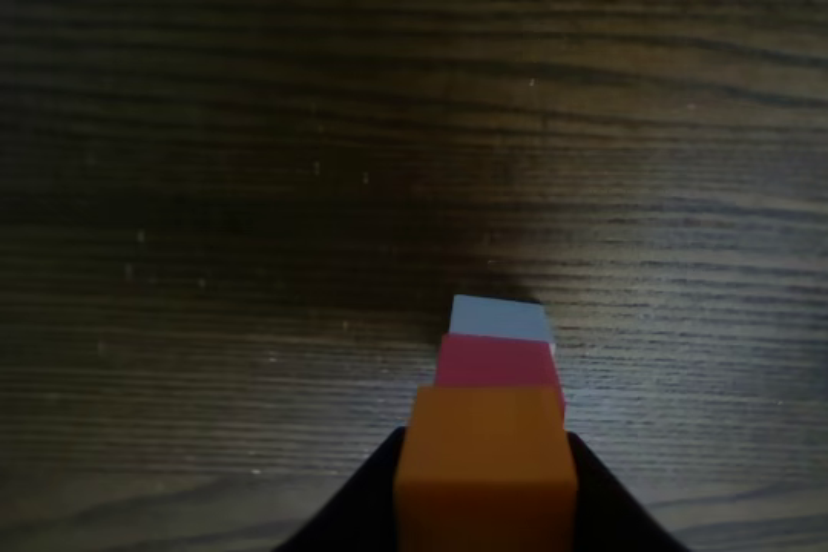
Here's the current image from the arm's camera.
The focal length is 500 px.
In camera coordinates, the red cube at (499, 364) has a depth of 10.8cm.
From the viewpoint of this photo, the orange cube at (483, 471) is 7.4cm away.
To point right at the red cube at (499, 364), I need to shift 0.3cm right and 1.0cm up.
